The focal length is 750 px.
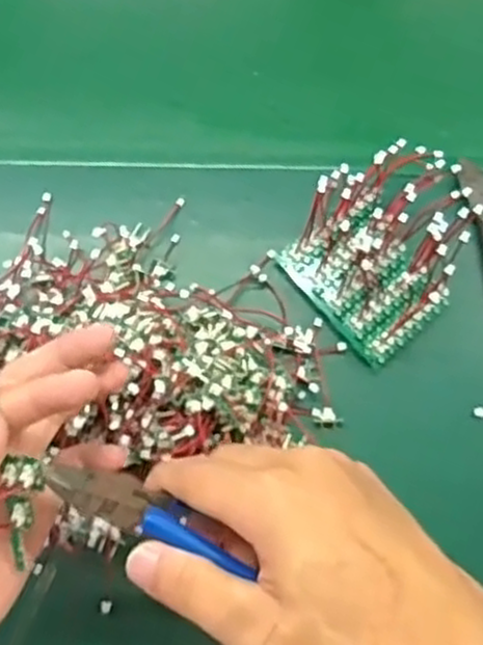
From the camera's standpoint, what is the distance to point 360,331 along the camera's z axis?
0.447 metres

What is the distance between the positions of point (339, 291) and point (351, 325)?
21 millimetres

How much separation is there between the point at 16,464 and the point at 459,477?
0.838ft

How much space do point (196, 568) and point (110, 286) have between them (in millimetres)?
196

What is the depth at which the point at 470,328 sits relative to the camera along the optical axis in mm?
452

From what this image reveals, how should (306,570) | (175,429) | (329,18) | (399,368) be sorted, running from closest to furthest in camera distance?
(306,570) → (175,429) → (399,368) → (329,18)

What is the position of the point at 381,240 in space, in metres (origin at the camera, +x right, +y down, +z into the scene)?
(0.083, -0.049, 0.445)

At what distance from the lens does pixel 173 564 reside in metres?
0.295

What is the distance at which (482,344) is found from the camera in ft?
1.478

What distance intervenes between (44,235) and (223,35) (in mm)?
336

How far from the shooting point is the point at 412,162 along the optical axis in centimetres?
44.4

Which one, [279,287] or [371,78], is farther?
[371,78]

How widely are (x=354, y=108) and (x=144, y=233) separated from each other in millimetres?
316

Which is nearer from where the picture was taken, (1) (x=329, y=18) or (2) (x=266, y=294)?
(2) (x=266, y=294)

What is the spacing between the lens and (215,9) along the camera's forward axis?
27.22 inches

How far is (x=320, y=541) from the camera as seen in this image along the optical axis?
0.912 feet

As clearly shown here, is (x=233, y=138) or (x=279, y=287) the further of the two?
(x=233, y=138)

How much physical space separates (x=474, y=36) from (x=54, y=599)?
54.1 cm

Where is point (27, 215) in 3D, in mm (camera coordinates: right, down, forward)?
(-138, -69, 477)

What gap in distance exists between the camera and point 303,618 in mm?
273

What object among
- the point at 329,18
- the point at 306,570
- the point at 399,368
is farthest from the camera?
the point at 329,18

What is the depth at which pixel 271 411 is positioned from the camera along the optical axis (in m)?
0.428

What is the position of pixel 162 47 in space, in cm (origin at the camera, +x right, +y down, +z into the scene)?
(-7.9, -27.6, 72.1)
